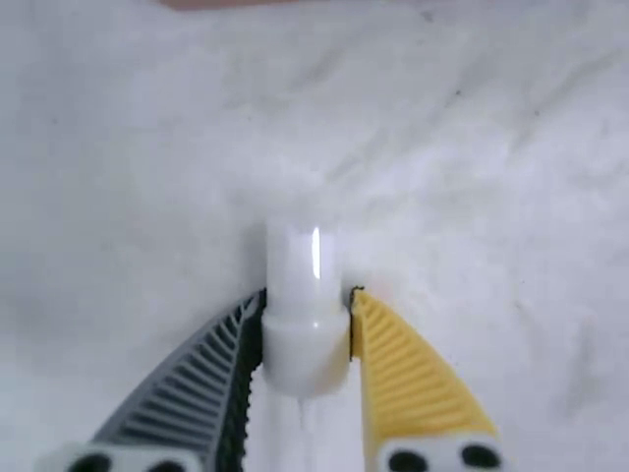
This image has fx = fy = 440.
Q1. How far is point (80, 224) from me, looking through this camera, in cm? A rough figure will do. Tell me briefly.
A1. The camera sees point (80, 224) at a depth of 12 cm.

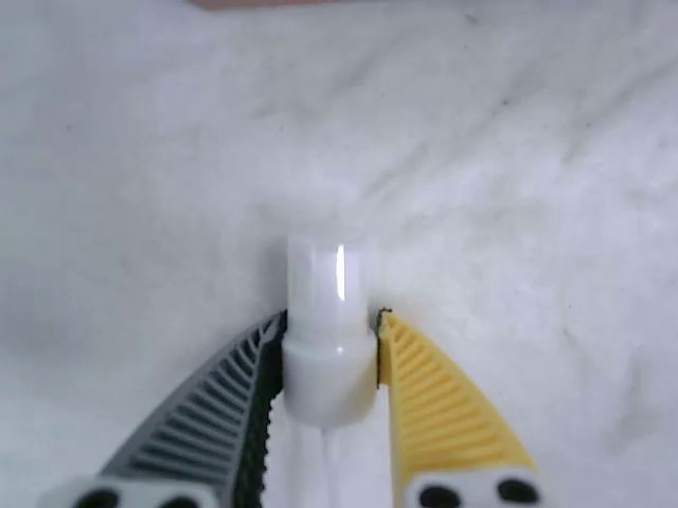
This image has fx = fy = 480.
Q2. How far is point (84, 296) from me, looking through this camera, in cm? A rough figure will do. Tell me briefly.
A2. The camera sees point (84, 296) at a depth of 13 cm.

